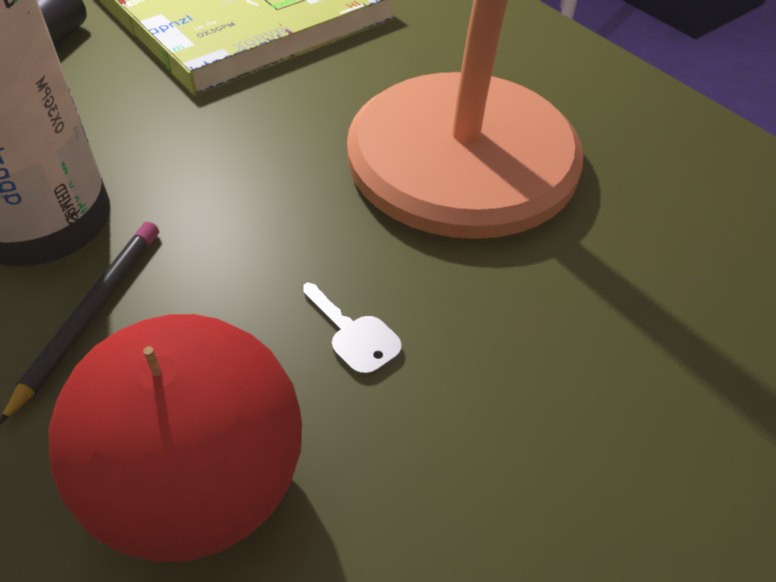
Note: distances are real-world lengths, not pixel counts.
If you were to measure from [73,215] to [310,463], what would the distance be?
0.487 feet

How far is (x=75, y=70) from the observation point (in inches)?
15.75

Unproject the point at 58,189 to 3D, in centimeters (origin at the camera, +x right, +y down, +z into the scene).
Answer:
(-13.3, -4.1, 28.9)

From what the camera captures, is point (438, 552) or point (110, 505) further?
point (438, 552)

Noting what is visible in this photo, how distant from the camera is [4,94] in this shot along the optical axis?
0.251 meters

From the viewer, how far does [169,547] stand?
194 mm

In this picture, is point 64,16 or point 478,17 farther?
point 64,16

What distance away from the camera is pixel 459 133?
1.106 feet

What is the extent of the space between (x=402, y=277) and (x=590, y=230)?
0.092m

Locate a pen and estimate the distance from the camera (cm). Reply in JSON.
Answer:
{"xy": [80, 319], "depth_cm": 28.0}

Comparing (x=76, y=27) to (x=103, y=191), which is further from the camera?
(x=76, y=27)

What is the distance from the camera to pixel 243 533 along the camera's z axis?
0.207 m

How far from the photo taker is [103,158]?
13.89 inches

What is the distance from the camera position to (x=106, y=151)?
356 mm

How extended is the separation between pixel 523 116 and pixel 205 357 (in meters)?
0.220

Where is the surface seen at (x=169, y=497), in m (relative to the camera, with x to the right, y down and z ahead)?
(-0.056, 0.053, 0.185)

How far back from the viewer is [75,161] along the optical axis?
0.292 metres

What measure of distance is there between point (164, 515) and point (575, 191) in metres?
0.243
